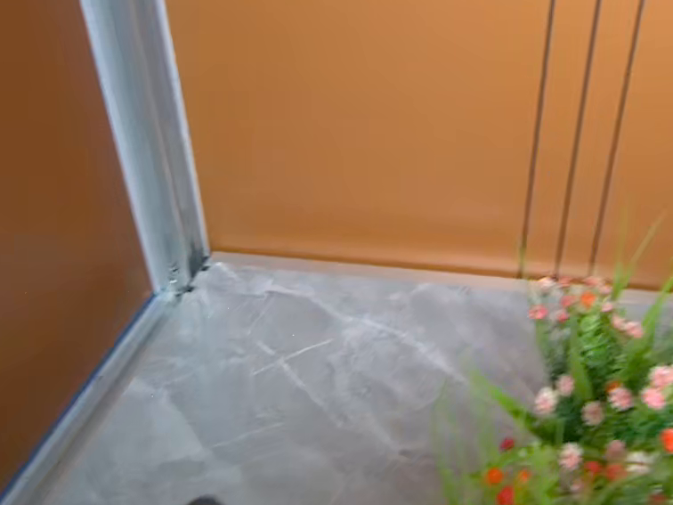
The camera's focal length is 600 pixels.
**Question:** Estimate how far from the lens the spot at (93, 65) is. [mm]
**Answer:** 537 mm

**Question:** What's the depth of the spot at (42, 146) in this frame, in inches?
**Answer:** 19.8 in

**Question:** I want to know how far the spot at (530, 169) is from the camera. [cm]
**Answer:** 53.3 cm

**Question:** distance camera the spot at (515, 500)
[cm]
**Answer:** 23.6 cm

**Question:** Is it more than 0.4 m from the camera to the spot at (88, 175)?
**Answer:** yes

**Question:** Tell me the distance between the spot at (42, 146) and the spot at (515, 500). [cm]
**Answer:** 41.3 cm

